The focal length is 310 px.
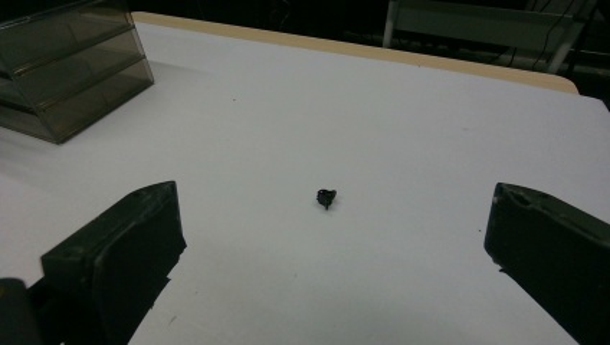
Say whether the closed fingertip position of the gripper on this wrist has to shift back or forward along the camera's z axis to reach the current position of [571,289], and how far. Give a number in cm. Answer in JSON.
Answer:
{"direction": "back", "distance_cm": 4.7}

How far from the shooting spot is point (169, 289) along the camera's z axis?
190 millimetres

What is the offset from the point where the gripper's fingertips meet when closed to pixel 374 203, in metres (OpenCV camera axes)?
(0.044, 0.017, 0.125)

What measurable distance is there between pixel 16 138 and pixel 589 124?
0.56m

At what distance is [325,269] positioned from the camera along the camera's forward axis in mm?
198

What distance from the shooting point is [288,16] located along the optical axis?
1.53m

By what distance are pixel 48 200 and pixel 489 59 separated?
1.57 metres

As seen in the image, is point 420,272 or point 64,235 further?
point 64,235

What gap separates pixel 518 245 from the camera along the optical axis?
7.7cm

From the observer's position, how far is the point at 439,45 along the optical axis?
4.756 ft

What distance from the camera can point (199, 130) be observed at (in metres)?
0.31

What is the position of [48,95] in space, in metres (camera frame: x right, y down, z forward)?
(-0.226, -0.067, 0.274)

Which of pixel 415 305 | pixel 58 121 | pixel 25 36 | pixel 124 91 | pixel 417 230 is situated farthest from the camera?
pixel 124 91

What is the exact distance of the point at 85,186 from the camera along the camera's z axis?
25.5cm

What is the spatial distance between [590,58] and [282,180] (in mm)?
1919

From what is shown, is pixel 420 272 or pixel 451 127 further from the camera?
pixel 451 127

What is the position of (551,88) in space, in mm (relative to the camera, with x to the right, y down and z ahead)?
(307, -104, 385)

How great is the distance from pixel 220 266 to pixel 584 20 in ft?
4.96

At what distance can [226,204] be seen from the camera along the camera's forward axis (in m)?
0.24

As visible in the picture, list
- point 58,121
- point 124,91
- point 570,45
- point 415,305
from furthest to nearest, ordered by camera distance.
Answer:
1. point 570,45
2. point 124,91
3. point 58,121
4. point 415,305

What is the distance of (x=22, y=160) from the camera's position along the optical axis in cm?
28.0

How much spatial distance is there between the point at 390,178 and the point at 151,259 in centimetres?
21.3

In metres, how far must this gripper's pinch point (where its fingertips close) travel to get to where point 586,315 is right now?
0.07

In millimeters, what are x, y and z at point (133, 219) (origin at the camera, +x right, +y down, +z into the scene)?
(-37, 10, 67)

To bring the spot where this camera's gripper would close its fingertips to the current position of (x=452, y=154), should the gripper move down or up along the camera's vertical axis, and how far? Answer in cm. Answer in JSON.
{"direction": "up", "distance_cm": 2.2}

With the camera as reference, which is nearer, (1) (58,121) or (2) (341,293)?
(2) (341,293)

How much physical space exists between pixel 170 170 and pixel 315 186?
12.6cm
